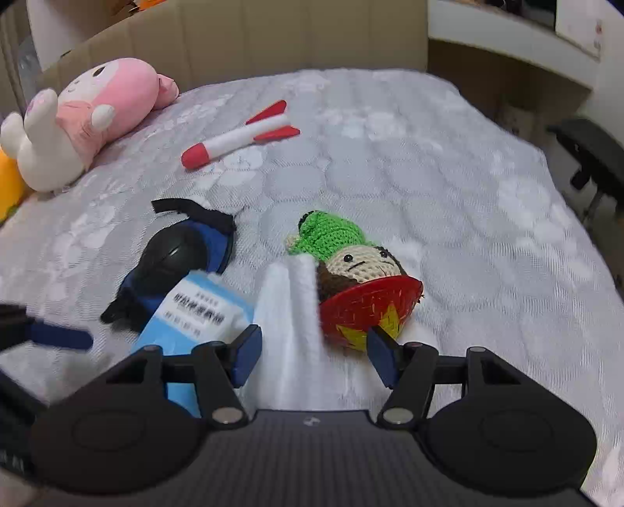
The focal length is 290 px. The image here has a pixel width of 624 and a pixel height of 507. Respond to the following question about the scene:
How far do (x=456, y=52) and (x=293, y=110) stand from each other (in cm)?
121.9

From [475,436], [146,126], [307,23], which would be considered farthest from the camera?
[307,23]

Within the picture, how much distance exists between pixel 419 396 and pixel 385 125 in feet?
1.46

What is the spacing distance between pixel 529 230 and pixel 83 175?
0.75 metres

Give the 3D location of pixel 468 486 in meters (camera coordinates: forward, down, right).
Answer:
(0.033, 0.038, 0.027)

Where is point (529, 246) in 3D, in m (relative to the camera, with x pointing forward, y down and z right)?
(0.239, -0.016, 0.227)

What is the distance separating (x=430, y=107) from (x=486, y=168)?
229 mm

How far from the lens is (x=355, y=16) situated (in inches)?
23.38

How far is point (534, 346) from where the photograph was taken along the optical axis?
0.17 metres

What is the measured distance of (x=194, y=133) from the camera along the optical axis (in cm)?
47.6

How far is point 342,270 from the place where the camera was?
0.526ft

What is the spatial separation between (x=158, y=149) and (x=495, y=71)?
1655 millimetres

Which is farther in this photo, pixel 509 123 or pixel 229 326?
pixel 509 123

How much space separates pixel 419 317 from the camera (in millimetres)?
208

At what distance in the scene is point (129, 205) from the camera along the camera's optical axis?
347 millimetres

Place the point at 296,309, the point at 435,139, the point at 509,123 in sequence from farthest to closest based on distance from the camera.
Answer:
the point at 509,123 > the point at 435,139 > the point at 296,309

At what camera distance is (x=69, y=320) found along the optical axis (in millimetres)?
231

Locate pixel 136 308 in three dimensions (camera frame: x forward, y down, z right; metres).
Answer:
(0.217, 0.040, -0.151)

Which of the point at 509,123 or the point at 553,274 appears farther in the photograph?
the point at 509,123

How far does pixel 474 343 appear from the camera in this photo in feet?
0.61

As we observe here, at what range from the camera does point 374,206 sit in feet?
0.96

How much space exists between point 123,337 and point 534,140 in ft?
6.15

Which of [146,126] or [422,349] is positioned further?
[146,126]
